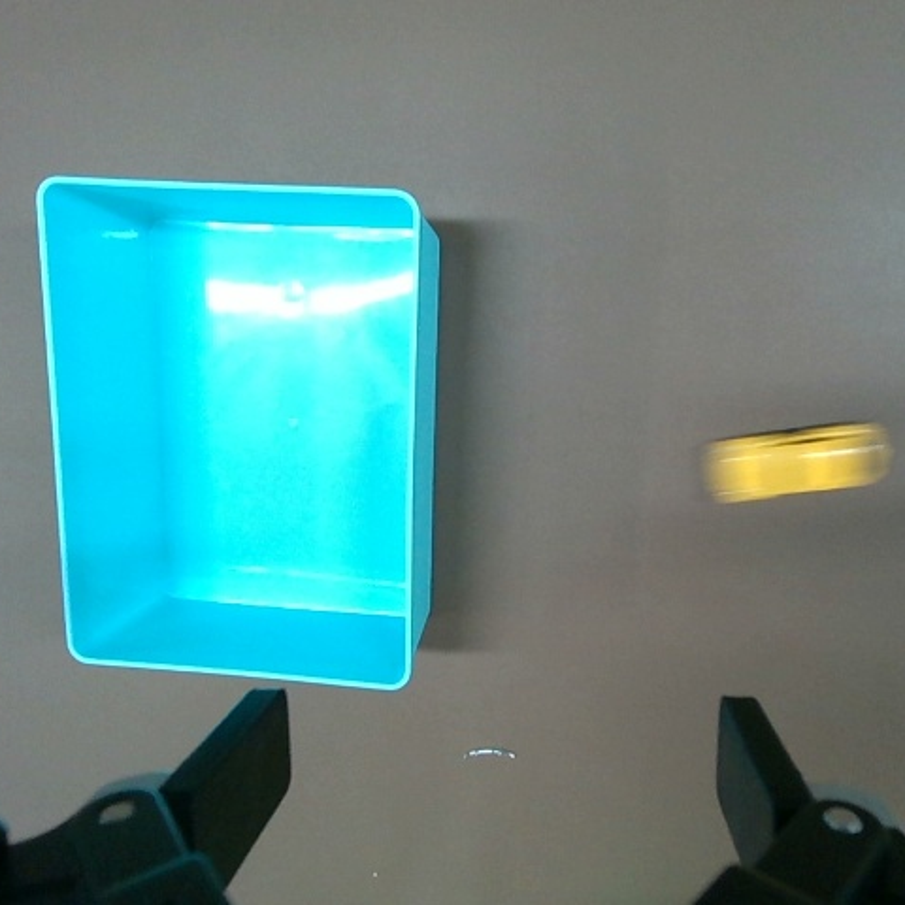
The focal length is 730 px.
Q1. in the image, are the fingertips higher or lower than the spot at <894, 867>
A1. Higher

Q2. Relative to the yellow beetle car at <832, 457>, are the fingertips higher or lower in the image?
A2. Lower

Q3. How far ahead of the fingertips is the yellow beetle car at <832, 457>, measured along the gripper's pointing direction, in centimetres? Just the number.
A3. 37.5

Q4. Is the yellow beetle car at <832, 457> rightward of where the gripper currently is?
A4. Yes

